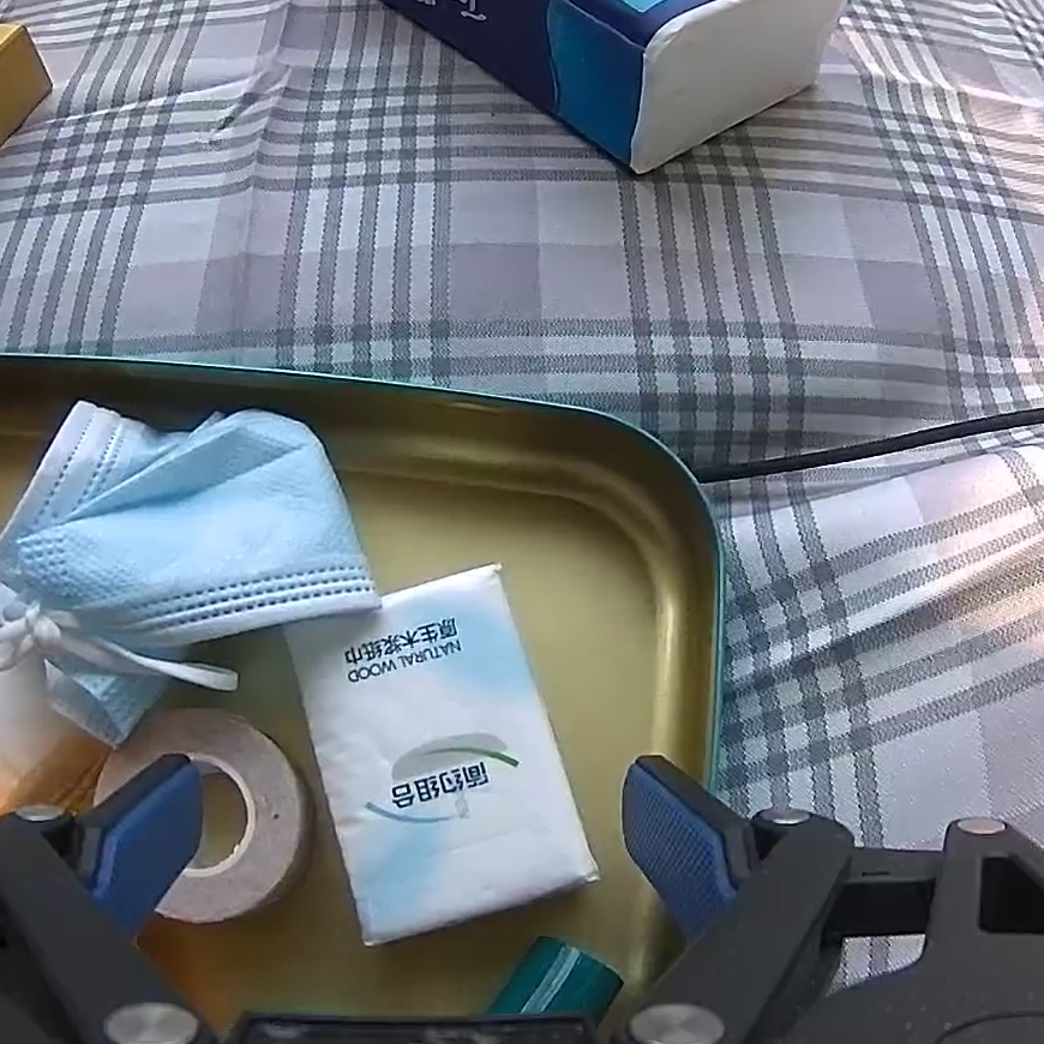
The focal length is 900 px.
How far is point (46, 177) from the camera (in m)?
0.271
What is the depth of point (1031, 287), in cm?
23.5
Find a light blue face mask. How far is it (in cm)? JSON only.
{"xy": [141, 546], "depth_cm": 18.7}
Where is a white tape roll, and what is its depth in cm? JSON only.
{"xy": [214, 893], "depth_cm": 18.6}
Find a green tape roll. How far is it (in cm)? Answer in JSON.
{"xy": [553, 979], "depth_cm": 18.0}
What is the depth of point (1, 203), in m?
0.268
